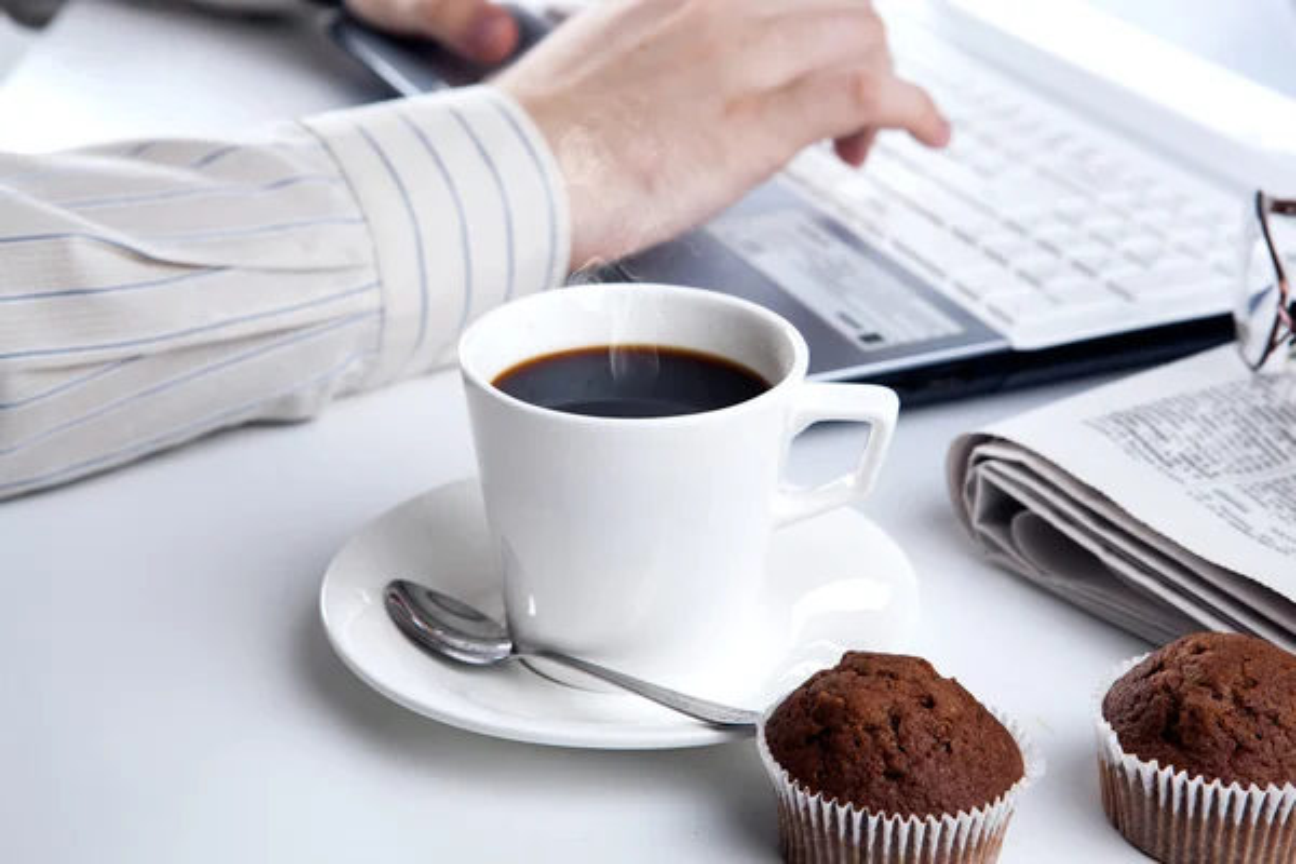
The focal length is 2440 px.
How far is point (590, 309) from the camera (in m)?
0.620
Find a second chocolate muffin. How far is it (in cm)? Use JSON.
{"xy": [893, 739], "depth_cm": 53.8}
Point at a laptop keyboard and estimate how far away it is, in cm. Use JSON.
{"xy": [1035, 212], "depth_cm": 85.2}
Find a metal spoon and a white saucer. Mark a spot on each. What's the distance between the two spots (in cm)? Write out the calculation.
Metal spoon: pixel (495, 644), depth ≈ 59.7 cm
White saucer: pixel (536, 709), depth ≈ 58.1 cm
Difference across the image ≈ 1.8 cm
Depth difference = 59.7 - 58.1 = 1.6 cm
Total distance = √(difference across the image² + depth difference²) = √(1.8² + 1.6²) = 2.4 cm
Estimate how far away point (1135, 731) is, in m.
0.559
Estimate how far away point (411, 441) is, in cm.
73.0
